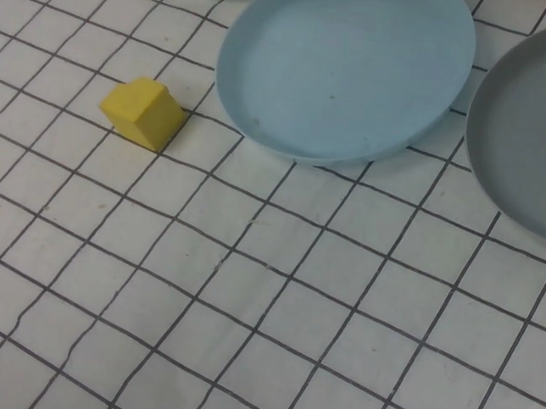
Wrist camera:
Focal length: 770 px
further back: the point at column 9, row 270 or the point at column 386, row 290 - the point at column 9, row 270
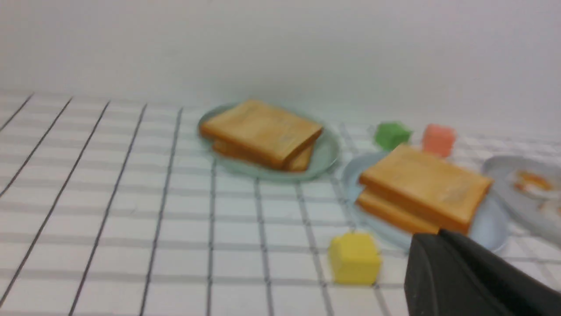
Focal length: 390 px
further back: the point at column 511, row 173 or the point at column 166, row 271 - the point at column 511, row 173
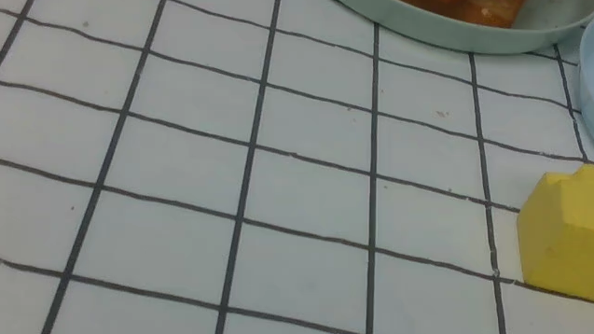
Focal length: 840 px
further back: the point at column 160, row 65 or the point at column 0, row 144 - the point at column 160, row 65
